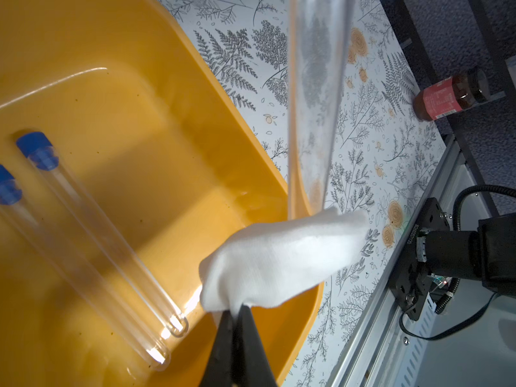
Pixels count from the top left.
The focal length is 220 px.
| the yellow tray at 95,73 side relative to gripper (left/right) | left |
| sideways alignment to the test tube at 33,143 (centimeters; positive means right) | -11.9 |
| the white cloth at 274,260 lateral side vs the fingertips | right |
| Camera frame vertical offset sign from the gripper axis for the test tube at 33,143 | up |
